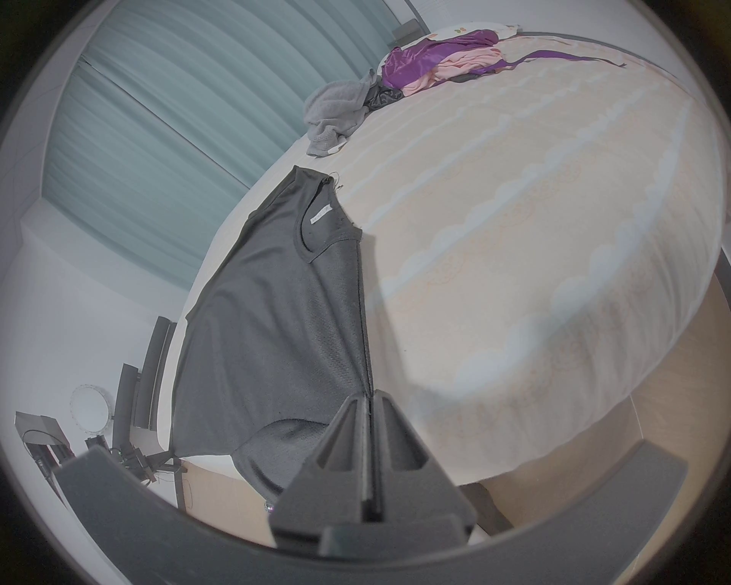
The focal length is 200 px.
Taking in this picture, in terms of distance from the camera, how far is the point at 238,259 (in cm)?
37.1

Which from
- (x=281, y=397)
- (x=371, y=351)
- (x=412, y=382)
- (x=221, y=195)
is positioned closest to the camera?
(x=412, y=382)

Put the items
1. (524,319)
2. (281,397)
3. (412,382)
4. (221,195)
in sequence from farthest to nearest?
(221,195) → (281,397) → (412,382) → (524,319)

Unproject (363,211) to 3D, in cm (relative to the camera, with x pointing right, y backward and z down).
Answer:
(-0.3, -19.6, -8.3)

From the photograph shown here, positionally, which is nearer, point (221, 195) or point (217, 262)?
point (217, 262)

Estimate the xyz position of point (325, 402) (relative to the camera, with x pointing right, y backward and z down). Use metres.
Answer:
(-0.027, -0.119, 0.073)

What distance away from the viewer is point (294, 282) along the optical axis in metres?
0.20

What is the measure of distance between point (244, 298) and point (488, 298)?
289 millimetres

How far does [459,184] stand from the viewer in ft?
0.45

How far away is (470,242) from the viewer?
0.371ft

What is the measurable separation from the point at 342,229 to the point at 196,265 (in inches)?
95.31

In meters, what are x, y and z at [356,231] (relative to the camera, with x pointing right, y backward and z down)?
(-0.009, -0.173, -0.053)

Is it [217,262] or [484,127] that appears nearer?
[484,127]

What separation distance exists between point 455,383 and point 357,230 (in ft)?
0.47

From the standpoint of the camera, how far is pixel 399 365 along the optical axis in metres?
0.11

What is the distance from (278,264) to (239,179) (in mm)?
1643

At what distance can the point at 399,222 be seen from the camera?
0.16 metres

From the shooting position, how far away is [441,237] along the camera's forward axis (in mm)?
128

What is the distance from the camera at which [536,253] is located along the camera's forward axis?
0.09m

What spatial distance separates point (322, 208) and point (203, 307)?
41.2 centimetres

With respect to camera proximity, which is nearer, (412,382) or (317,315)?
(412,382)

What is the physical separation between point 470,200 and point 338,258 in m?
0.11

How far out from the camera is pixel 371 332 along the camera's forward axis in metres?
0.13
